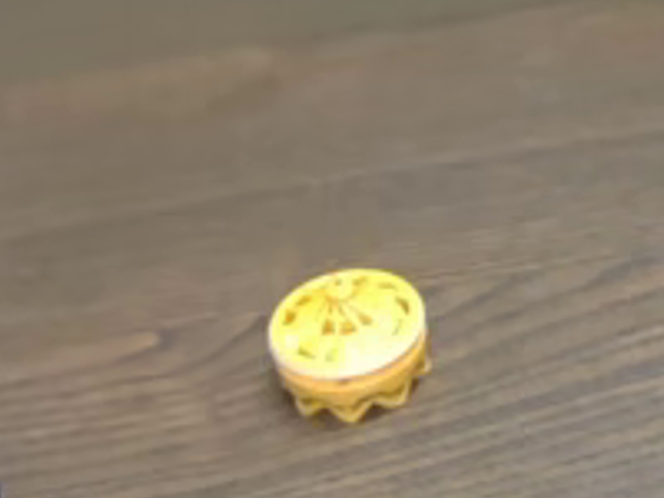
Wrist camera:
The camera is separated from the point at (x=210, y=297) by 43 centimetres.
The camera is separated from the point at (x=24, y=413) by 39 centimetres.
The camera is separated from the point at (x=260, y=250) by 44 centimetres.
The camera is separated from the point at (x=190, y=114) by 56 centimetres.
The camera is separated from the point at (x=320, y=263) by 43 centimetres.
